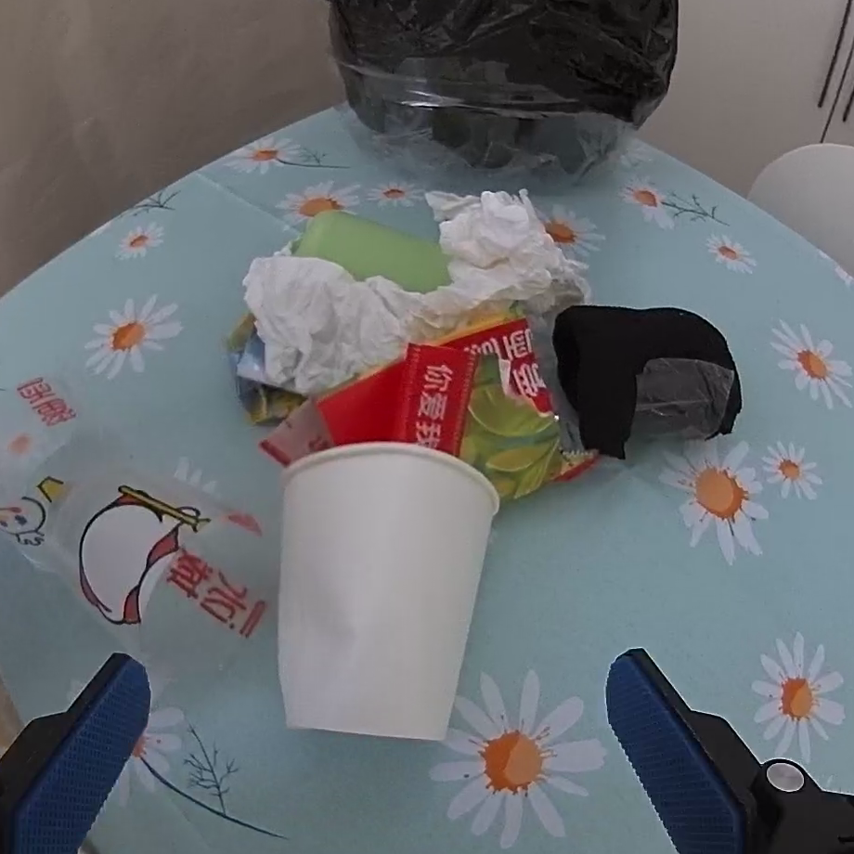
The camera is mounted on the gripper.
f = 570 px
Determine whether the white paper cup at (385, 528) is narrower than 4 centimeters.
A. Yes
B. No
B.
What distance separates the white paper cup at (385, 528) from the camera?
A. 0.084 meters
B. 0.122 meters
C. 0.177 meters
C.
